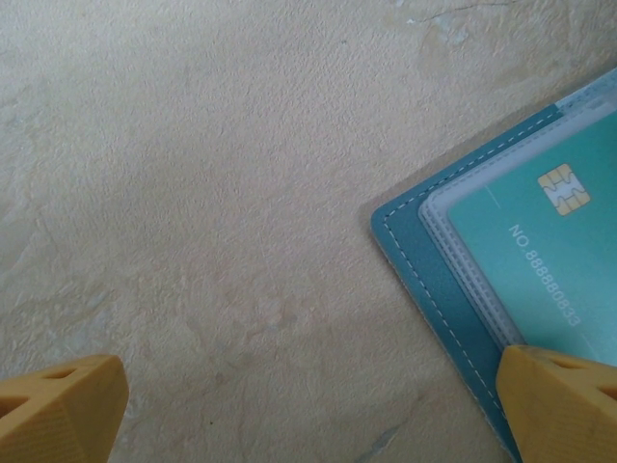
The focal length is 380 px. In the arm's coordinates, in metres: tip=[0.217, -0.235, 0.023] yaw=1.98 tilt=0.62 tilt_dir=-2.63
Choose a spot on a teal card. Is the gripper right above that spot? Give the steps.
Teal card: at (538, 229)
Where the gripper would land: (310, 359)
Offset right in the picture ≈ 0.057 m
Offset up in the picture ≈ 0.034 m
Picture right, in the arm's axes = (cos(yaw), sin(yaw)) = (cos(1.98), sin(1.98)) = (-0.398, 0.917)
Picture up, in the arm's axes = (-sin(yaw), cos(yaw)) = (-0.917, -0.398)
Move = offset right × picture right + offset up × picture up = 0.057 × (-0.398, 0.917) + 0.034 × (-0.917, -0.398) = (-0.054, 0.039) m
New position = tip + move = (0.217, -0.235) + (-0.054, 0.039) = (0.163, -0.196) m
Length of the move = √((-0.054)² + 0.039²) = 0.067 m
Lined up (within 0.02 m)? 0.067 ≥ 0.02, so no
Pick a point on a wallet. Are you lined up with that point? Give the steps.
Wallet: at (499, 246)
Where the gripper would land: (310, 359)
Offset right in the picture ≈ 0.048 m
Offset up in the picture ≈ 0.029 m
Picture right, in the arm's axes = (cos(yaw), sin(yaw)) = (cos(1.98), sin(1.98)) = (-0.398, 0.917)
Picture up, in the arm's axes = (-sin(yaw), cos(yaw)) = (-0.917, -0.398)
Move = offset right × picture right + offset up × picture up = 0.048 × (-0.398, 0.917) + 0.029 × (-0.917, -0.398) = (-0.046, 0.032) m
New position = tip + move = (0.217, -0.235) + (-0.046, 0.032) = (0.171, -0.203) m
Length of the move = √((-0.046)² + 0.032²) = 0.056 m
Lined up (within 0.02 m)? 0.056 ≥ 0.02, so no
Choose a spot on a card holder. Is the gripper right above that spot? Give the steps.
Card holder: at (450, 291)
Where the gripper would land: (310, 359)
Offset right in the picture ≈ 0.038 m
Offset up in the picture ≈ 0.019 m
Picture right, in the arm's axes = (cos(yaw), sin(yaw)) = (cos(1.98), sin(1.98)) = (-0.398, 0.917)
Picture up, in the arm's axes = (-sin(yaw), cos(yaw)) = (-0.917, -0.398)
Move = offset right × picture right + offset up × picture up = 0.038 × (-0.398, 0.917) + 0.019 × (-0.917, -0.398) = (-0.033, 0.027) m
New position = tip + move = (0.217, -0.235) + (-0.033, 0.027) = (0.184, -0.208) m
Length of the move = √((-0.033)² + 0.027²) = 0.043 m
Lined up (within 0.02 m)? 0.043 ≥ 0.02, so no
